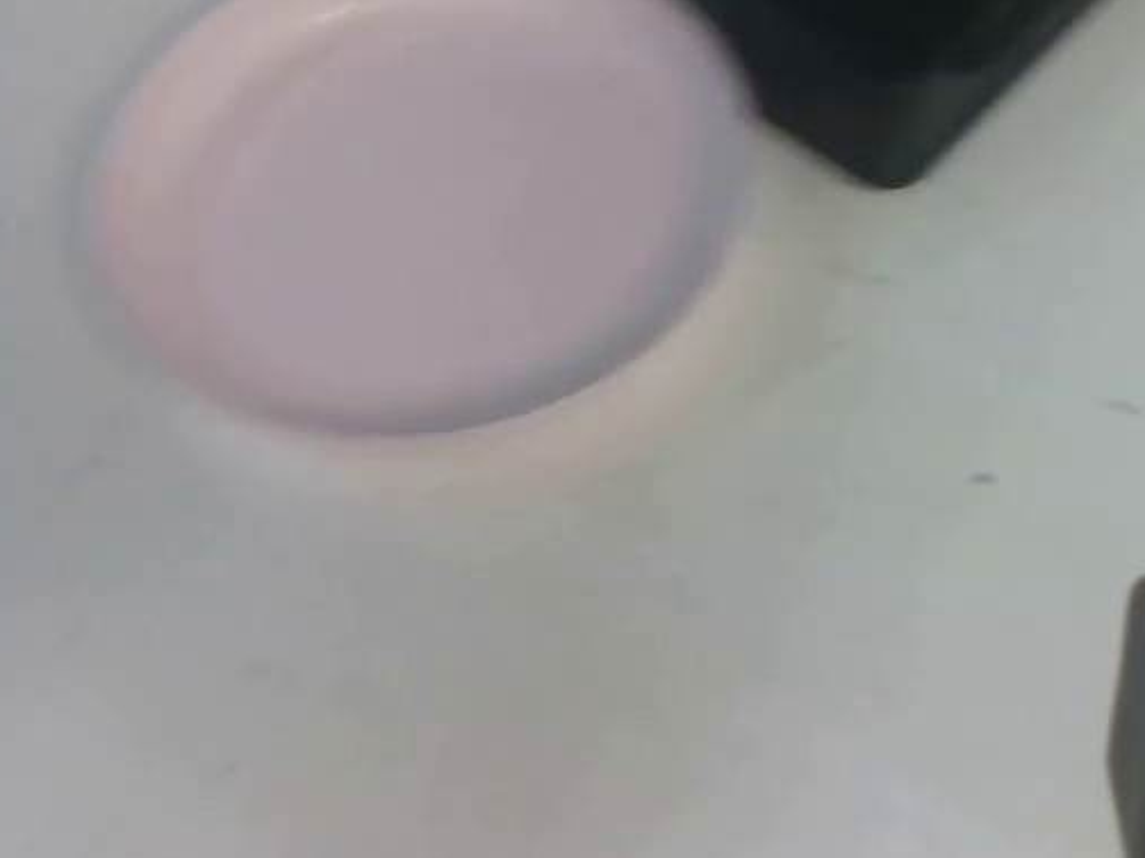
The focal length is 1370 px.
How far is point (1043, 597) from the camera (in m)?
0.355
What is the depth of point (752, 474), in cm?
37.3
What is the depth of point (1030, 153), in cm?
43.8
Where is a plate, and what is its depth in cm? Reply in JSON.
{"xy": [424, 167], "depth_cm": 42.7}
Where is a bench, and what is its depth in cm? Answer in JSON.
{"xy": [891, 531], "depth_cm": 36.5}
